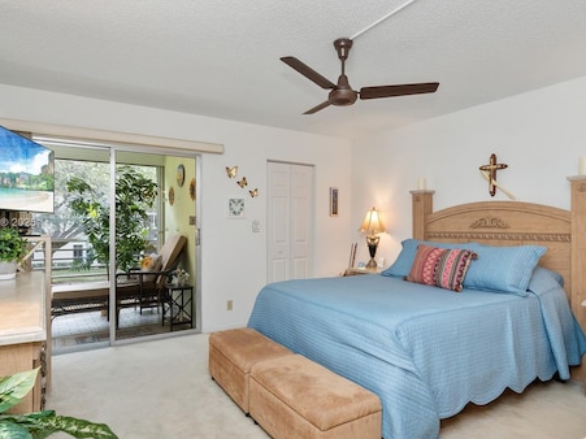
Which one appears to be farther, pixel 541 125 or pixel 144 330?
pixel 144 330

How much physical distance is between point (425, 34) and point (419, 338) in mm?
1876

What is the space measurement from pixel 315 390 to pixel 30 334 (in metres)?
1.35

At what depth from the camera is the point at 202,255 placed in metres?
4.50

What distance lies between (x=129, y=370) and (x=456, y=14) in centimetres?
354

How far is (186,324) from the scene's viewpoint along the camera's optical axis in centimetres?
469

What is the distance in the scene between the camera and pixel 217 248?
461 cm

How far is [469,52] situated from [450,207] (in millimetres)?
1843

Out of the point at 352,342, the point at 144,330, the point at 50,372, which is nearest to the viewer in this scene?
the point at 352,342

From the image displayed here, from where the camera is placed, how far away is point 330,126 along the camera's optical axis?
492cm

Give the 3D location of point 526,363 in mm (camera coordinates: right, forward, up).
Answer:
(1575, 2696, -970)

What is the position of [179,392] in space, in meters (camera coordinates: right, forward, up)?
(-0.83, 2.89, -1.28)

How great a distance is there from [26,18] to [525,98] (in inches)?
156

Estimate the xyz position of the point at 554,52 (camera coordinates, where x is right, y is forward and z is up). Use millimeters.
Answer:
(1835, 2838, 1174)

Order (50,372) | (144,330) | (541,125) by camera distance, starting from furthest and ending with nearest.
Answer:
(144,330)
(541,125)
(50,372)

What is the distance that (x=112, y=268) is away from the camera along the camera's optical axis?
13.3ft

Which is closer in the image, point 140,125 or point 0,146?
point 0,146

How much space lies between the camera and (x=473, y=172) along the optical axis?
4099mm

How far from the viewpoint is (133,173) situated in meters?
4.37

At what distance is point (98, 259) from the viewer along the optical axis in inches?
162

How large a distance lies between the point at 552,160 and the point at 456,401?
238 cm

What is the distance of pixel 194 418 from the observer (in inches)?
98.5

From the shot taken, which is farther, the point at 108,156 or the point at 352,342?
the point at 108,156
